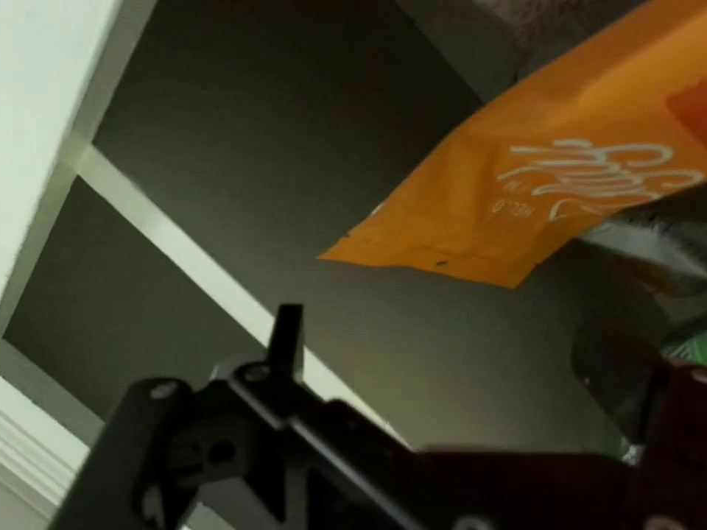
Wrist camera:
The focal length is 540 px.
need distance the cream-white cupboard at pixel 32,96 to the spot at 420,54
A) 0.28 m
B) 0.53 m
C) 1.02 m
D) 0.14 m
A
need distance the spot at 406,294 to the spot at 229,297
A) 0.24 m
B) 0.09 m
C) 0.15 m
B
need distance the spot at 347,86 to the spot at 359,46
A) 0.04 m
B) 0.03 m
A
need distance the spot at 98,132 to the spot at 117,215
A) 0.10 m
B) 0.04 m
B
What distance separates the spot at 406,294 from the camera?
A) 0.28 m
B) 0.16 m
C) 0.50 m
A
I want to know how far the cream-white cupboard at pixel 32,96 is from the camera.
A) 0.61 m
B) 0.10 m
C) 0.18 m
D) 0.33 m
C
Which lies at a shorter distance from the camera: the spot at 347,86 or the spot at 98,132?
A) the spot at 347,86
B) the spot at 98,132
B
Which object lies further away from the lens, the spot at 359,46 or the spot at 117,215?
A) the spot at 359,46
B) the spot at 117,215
A
